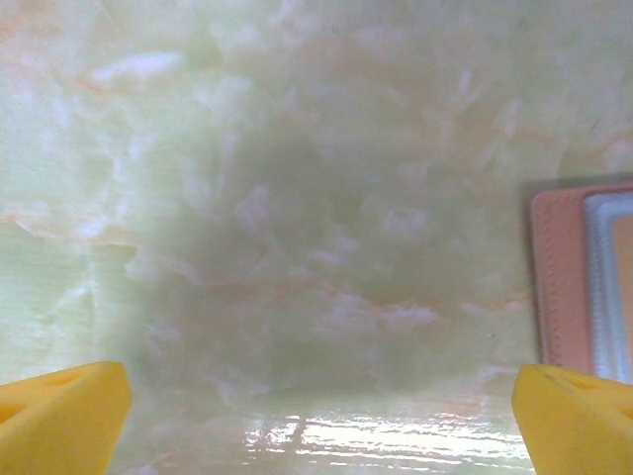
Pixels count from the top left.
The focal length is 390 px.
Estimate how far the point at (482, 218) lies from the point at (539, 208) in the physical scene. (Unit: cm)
~2.0 cm
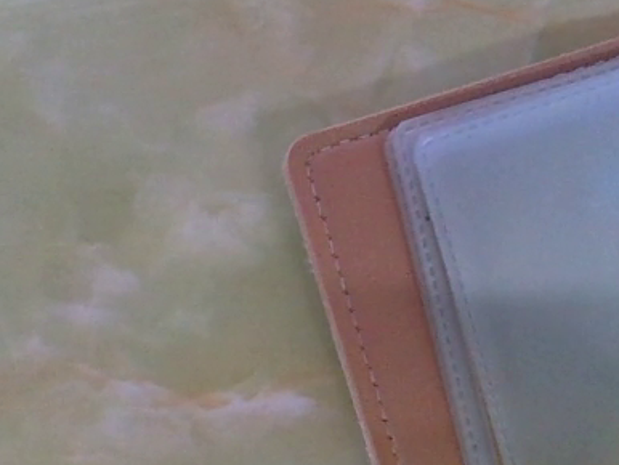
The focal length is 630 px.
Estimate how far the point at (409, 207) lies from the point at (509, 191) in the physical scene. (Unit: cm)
~1.6 cm
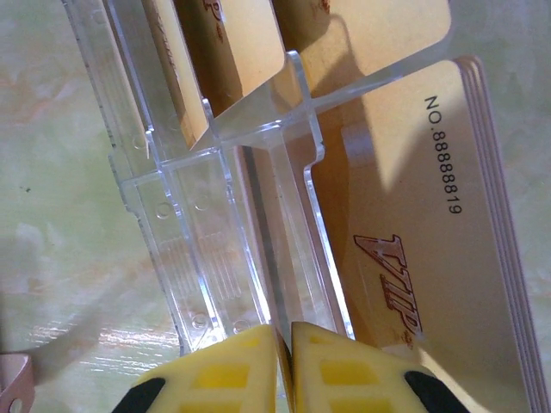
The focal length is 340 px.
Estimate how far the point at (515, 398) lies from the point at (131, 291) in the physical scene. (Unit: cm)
~16.7 cm
